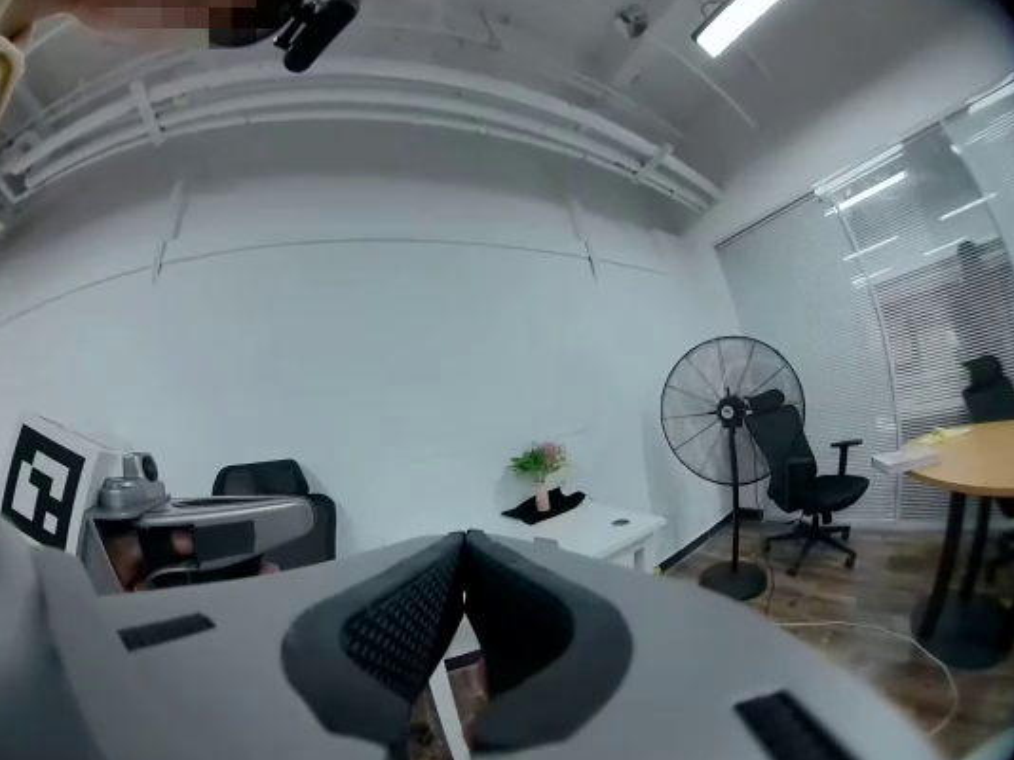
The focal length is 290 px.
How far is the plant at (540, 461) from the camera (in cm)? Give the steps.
Actual size ≈ 22.3 cm
Edge pixels: (519, 475), (562, 447)
Size in the image = sqrt((562 - 519)^2 + (475 - 447)^2) = 51 px
Distance = focal length * actual size / size in the image = 290 * 22.3 / 51 = 126.8 cm
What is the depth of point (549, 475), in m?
1.350
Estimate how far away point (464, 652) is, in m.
1.014
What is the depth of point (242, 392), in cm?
99.1
